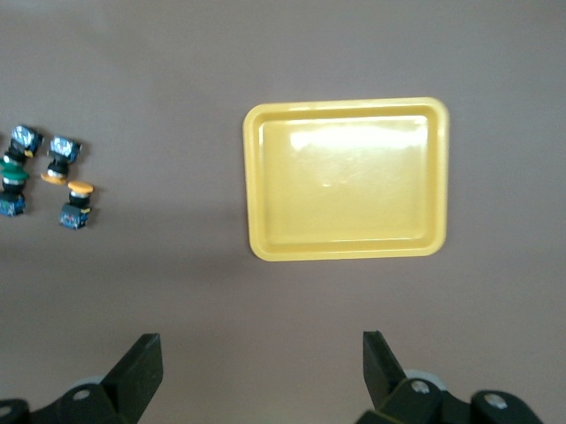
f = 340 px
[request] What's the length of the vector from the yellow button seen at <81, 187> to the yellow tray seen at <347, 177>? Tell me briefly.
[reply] About 0.459m, straight-line.
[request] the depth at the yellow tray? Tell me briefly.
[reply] I'd estimate 0.594m.
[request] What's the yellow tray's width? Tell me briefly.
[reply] My estimate is 0.335m.
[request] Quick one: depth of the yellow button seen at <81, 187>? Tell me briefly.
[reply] 0.587m, roughly.
